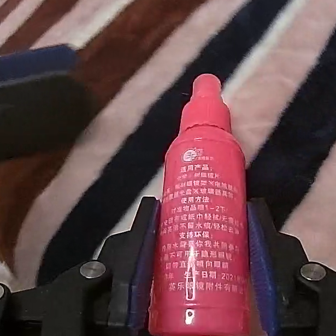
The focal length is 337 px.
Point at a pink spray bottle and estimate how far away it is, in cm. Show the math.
Location: (204, 219)
Edge pixels: (159, 208), (247, 208)
Apparent span = 247 − 159 = 88 px
Real span ≈ 3.1 cm
Depth = focal length × real span / apparent span = 337 × 3.1 / 88 = 11.9 cm
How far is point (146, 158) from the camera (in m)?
0.186
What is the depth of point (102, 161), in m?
0.196
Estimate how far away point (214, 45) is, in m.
0.217
